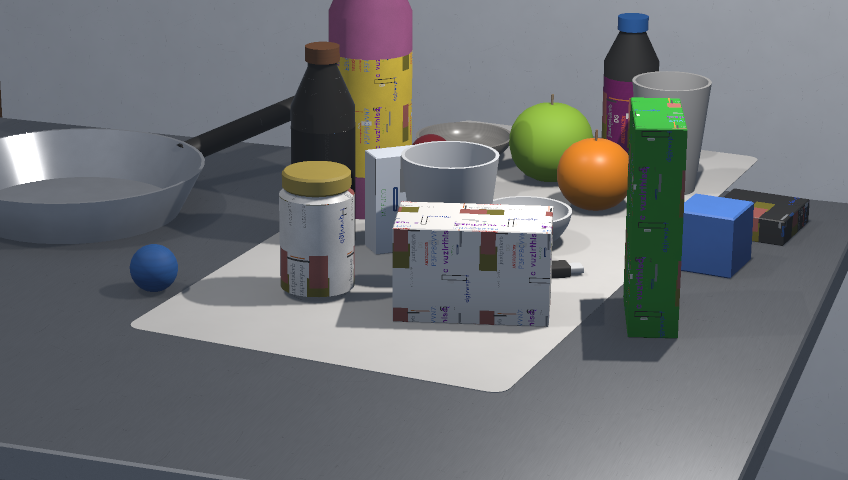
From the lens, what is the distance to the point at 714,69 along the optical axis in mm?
2443

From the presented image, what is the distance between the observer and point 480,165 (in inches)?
71.33

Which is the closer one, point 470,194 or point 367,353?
point 367,353

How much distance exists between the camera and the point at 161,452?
1.52 meters

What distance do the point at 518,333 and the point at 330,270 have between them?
0.17 meters

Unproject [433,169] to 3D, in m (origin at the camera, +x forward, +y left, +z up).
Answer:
(1.805, -0.008, 0.058)

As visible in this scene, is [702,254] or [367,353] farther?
[702,254]

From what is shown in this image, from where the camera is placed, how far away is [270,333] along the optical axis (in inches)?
68.33

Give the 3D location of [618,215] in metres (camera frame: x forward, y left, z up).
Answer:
(2.026, -0.179, 0.023)

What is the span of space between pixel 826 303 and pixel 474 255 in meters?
0.32

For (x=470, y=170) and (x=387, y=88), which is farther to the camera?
(x=387, y=88)

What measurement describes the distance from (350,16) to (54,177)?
0.36 m

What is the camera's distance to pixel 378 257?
1.91 m

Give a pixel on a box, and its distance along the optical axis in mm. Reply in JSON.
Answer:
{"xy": [472, 263], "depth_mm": 1741}

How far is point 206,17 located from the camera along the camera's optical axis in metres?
2.62

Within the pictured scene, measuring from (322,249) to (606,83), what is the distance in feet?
1.59

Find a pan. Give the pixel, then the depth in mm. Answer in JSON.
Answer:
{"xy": [107, 177], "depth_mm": 2116}

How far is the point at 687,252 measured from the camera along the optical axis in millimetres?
1875

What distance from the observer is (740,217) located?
1.86 m
